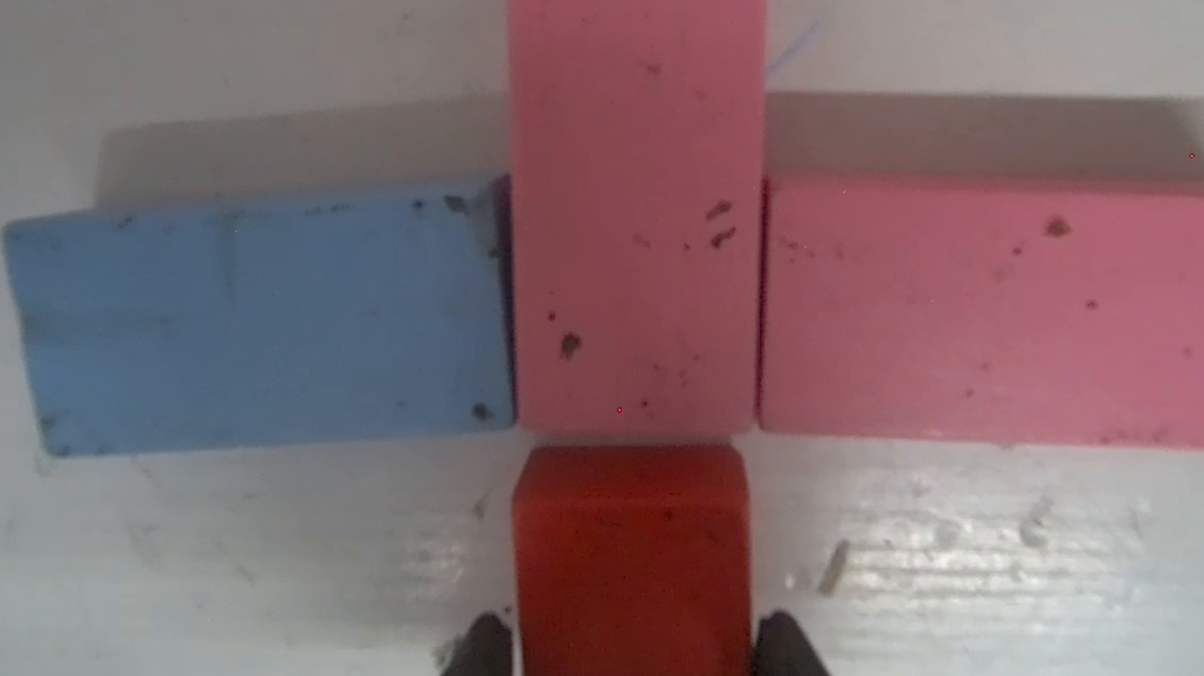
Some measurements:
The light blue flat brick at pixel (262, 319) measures 2.9 cm across.
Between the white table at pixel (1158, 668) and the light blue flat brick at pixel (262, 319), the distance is 13.0 cm.
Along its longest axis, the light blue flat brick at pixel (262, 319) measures 5.9 cm.
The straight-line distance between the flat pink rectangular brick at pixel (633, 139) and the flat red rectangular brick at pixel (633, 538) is 4.4 cm.
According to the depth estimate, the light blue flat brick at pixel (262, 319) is 8.6 cm from the camera.
